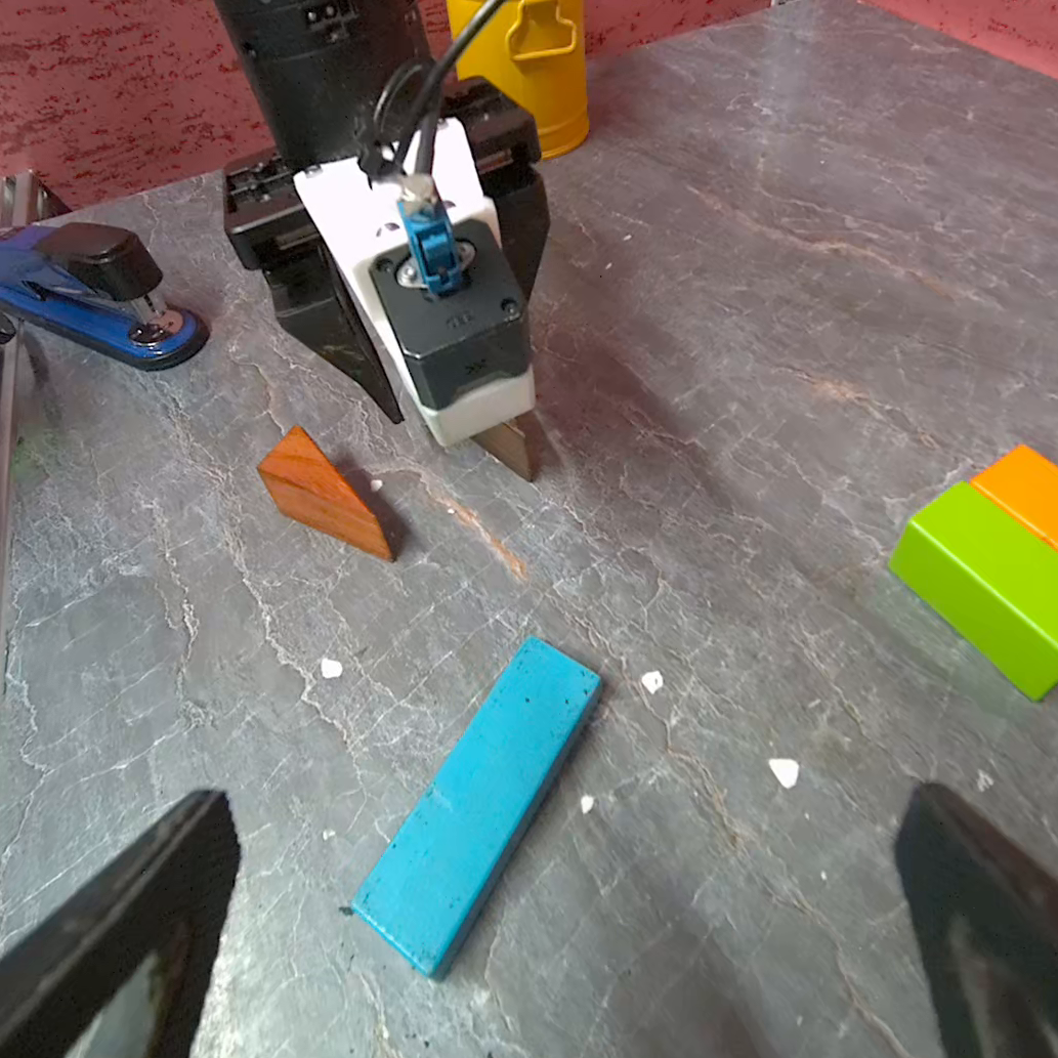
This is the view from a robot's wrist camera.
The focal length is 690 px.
In reality, the blue bar @ column 434, row 877 is 3.0 centimeters wide.
For the yellow pencil cup @ column 530, row 49 versus the blue bar @ column 434, row 877, closer to the camera is the blue bar.
Seen from the camera, the green block @ column 1028, row 607 lies at a depth of 21.6 centimeters.
From the blue stapler @ column 79, row 274 to the blue bar @ column 434, row 877 it is 31.6 centimeters.
